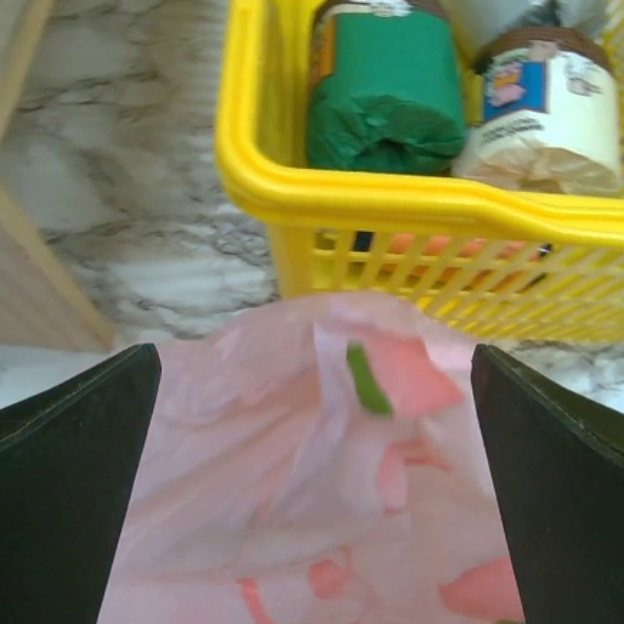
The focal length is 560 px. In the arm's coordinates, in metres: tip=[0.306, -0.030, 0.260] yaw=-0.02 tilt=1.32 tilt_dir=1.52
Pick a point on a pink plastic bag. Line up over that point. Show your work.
Pink plastic bag: pixel (291, 505)
Where the gripper would land: (283, 472)
Error right in the image ≈ 0.002 m
Error up in the image ≈ -0.027 m
Image right, in the arm's axes = (cos(yaw), sin(yaw)) = (cos(-0.02), sin(-0.02)) = (1.000, -0.020)
Image up, in the arm's axes = (-sin(yaw), cos(yaw)) = (0.020, 1.000)
Move = error right × image right + error up × image up = 0.002 × (1.000, -0.020) + (-0.027) × (0.020, 1.000) = (0.001, -0.027) m
New position = tip + move = (0.306, -0.030) + (0.001, -0.027) = (0.307, -0.057) m
Distance to move = √(0.001² + (-0.027)²) = 0.027 m
Lined up to begin with (within 0.02 m)? 0.027 ≥ 0.02, so no
